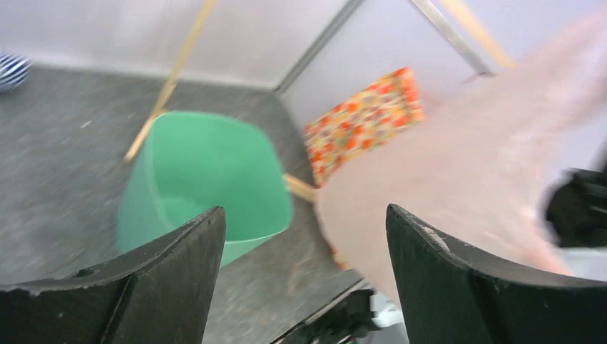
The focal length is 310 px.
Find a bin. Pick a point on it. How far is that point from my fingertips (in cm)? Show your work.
Where the fingertips would meet: pixel (304, 211), depth ≈ 14.9 cm
Bin: pixel (207, 165), depth ≈ 59.6 cm
Forward = object depth - fingertip depth = 59.6 - 14.9 = 44.7 cm
Right of the fingertips ≈ -19.2 cm
Down from the fingertips ≈ -3.4 cm
Distance = √(forward² + right² + down²) = √(44.7² + (-19.2)² + (-3.4)²) = 48.8 cm
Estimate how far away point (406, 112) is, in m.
0.73
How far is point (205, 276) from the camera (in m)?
0.12
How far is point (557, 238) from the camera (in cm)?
39.8
